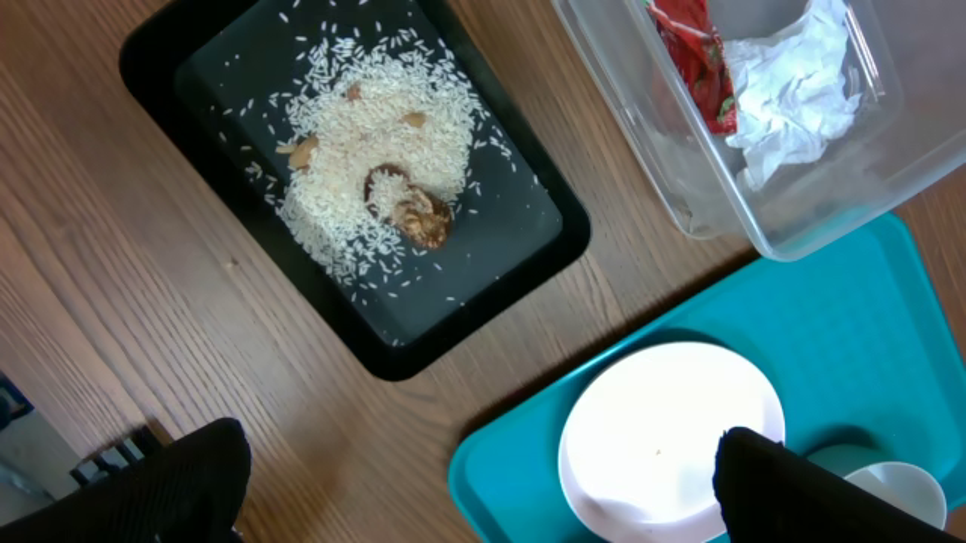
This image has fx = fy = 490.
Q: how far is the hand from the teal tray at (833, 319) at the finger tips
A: 42 cm
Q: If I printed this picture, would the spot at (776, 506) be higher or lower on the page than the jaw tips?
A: lower
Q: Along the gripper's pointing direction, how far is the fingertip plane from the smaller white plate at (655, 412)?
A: 24 cm
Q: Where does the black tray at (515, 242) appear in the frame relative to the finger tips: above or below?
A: above
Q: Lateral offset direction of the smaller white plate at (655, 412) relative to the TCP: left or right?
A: right
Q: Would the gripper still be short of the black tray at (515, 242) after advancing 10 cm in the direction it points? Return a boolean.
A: true
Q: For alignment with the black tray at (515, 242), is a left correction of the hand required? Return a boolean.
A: false
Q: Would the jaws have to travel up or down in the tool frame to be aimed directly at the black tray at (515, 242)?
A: down
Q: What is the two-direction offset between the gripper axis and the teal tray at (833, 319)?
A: right 29 cm / down 14 cm
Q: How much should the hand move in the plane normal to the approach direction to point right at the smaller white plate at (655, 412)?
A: right 14 cm / down 21 cm
